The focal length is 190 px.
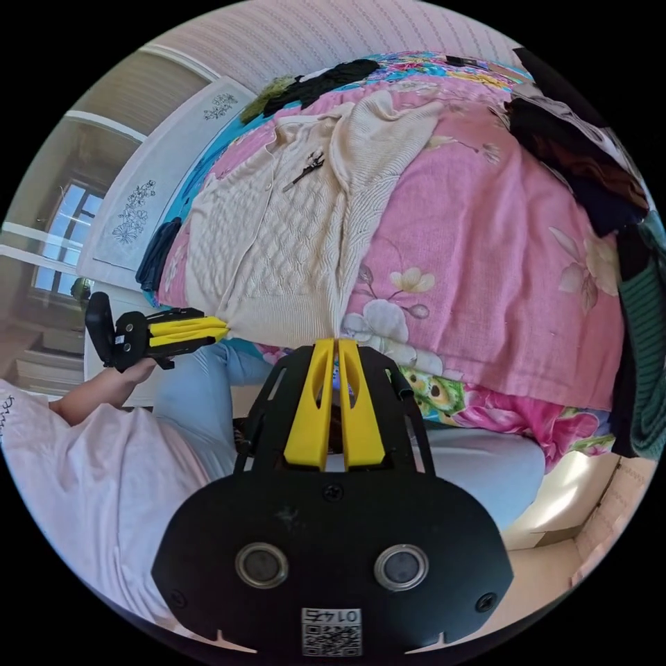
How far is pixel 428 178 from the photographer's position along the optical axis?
0.166 m

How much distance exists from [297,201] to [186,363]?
1.386 feet

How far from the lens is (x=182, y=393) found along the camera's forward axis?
0.324 meters

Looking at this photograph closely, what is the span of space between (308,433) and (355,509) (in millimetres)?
32

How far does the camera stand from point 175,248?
0.499 m

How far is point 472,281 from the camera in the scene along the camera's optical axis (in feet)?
0.486

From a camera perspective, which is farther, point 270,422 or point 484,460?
point 484,460

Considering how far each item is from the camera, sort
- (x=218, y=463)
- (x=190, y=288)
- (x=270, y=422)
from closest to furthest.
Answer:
(x=270, y=422), (x=218, y=463), (x=190, y=288)

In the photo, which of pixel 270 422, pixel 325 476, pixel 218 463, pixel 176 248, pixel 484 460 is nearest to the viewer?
pixel 325 476

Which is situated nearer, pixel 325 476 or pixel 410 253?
pixel 325 476

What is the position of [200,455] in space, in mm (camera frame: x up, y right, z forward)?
(-158, -188, 208)

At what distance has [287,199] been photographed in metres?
0.260

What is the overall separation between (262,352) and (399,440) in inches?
12.30

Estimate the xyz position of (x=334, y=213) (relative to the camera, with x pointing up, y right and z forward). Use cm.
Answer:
(15.2, -0.1, 20.3)

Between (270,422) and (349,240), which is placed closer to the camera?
(270,422)

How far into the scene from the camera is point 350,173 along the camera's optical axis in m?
0.191

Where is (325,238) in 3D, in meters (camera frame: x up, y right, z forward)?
(0.120, -0.011, 0.209)

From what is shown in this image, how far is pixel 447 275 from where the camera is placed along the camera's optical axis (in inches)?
6.31

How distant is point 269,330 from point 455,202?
0.271 meters

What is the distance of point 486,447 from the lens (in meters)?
0.161

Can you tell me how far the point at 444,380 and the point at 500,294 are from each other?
0.098m

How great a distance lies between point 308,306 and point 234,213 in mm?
323

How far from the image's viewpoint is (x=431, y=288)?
0.166 meters
